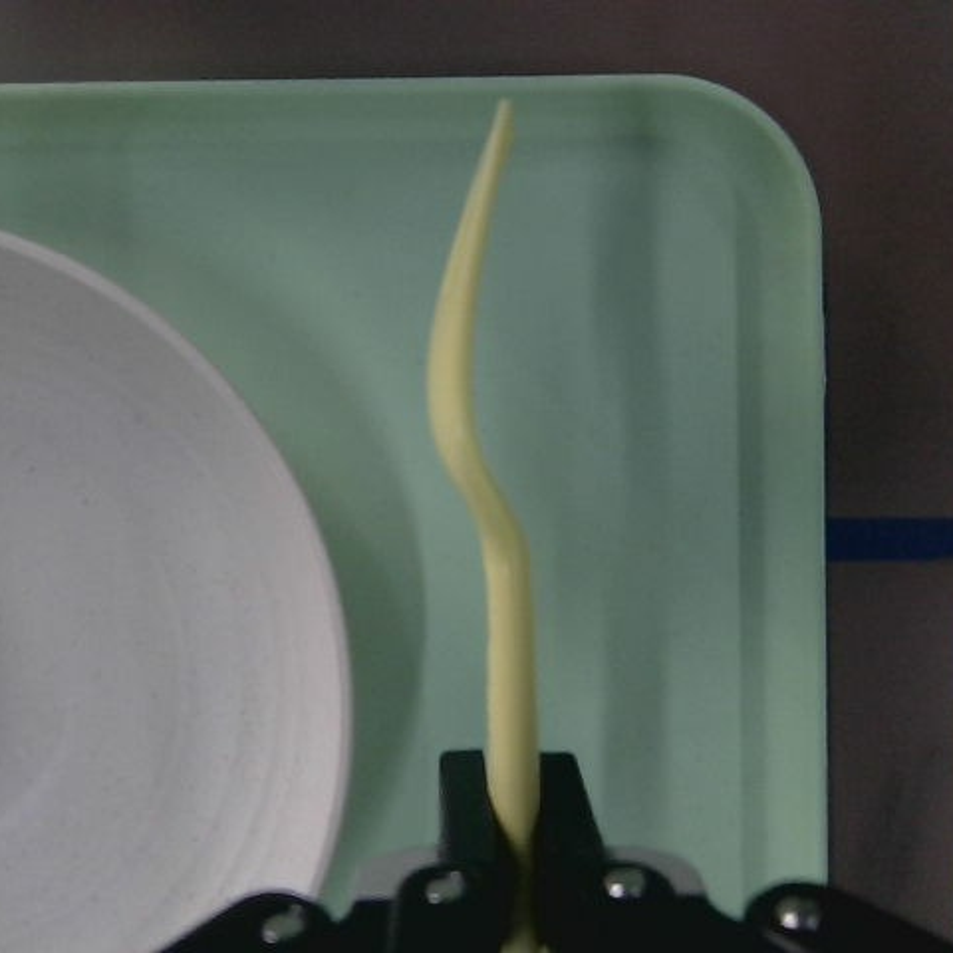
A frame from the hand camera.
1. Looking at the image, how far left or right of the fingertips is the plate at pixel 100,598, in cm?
left by 8.6
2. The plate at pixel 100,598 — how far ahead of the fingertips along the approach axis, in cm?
4.1
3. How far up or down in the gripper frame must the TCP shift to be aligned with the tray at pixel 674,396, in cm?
up by 7.1
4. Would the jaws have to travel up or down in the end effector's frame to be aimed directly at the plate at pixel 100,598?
up
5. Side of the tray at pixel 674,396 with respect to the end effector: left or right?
right
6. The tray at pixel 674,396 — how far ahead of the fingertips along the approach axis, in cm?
5.2
